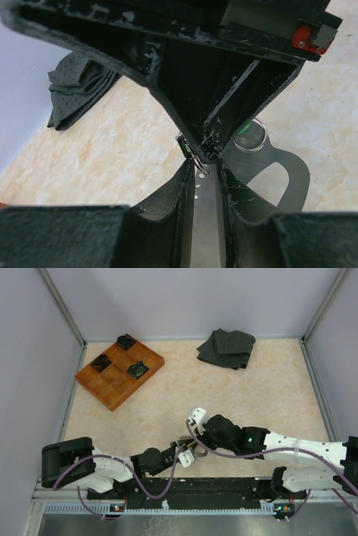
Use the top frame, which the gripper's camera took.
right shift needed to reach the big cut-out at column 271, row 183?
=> Yes
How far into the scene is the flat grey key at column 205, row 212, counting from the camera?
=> The range from the camera to the flat grey key at column 205, row 212 is 25.9 cm.
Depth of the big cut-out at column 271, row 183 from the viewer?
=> Measured from the camera, the big cut-out at column 271, row 183 is 24.4 cm away.
